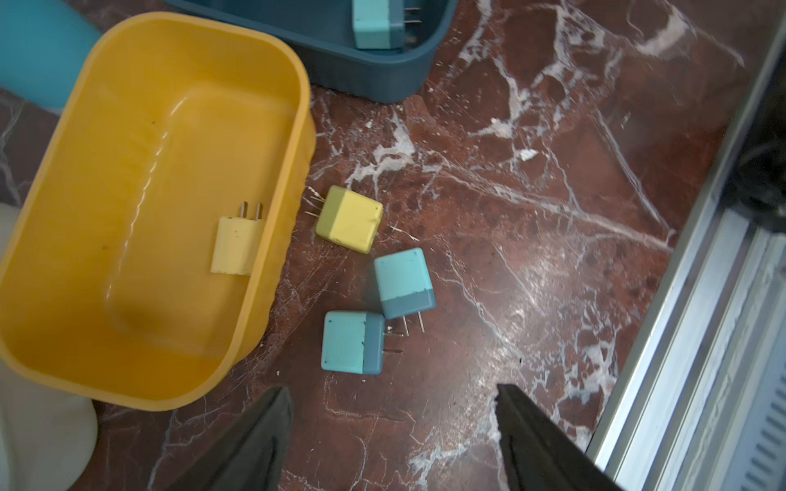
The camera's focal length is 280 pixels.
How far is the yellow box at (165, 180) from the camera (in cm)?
17.4
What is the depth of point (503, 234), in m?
0.245
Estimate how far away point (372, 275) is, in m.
0.239
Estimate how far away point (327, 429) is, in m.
0.221
